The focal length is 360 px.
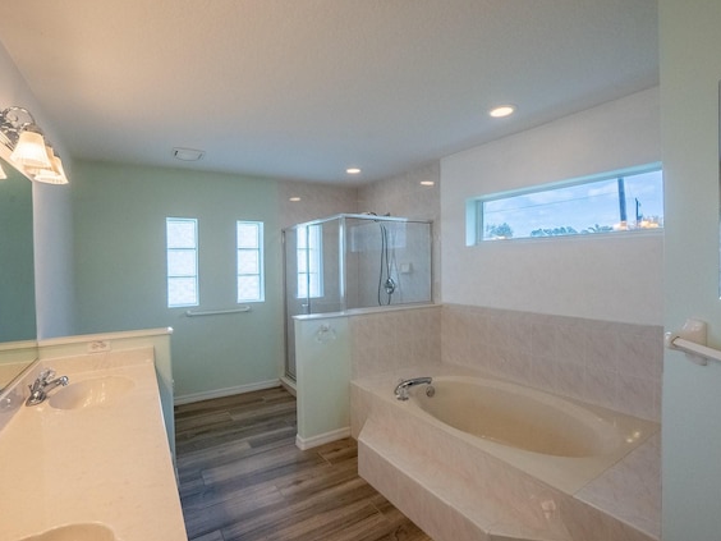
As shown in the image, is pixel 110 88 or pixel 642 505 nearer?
pixel 642 505

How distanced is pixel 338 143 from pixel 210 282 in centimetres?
206

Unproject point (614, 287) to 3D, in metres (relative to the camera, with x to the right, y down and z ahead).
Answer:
(1.62, 0.11, 2.26)

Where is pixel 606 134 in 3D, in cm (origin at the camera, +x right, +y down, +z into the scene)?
(157, -86, 225)

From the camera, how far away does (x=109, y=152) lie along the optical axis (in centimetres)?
316

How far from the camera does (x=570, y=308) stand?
250 centimetres

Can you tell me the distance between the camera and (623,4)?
1.37 metres

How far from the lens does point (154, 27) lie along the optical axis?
1.50 metres

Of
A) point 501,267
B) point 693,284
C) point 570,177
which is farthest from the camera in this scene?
point 501,267

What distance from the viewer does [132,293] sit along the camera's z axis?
11.7 ft

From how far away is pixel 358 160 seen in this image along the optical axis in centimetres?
347

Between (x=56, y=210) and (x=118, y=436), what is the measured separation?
2198 mm

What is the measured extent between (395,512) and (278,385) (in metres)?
2.45

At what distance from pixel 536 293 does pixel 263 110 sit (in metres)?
2.33

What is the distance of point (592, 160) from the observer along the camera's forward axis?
2.33m

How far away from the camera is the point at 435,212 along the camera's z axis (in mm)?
3587

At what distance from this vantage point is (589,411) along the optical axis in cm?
228

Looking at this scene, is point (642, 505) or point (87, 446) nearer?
point (87, 446)

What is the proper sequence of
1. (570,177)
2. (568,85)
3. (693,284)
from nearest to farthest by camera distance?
1. (693,284)
2. (568,85)
3. (570,177)

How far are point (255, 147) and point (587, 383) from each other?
10.2ft

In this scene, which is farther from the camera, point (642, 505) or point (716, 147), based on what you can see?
point (642, 505)

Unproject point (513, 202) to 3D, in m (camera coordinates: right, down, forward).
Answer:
(1.28, -0.57, 2.98)

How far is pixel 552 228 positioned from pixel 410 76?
1594 mm
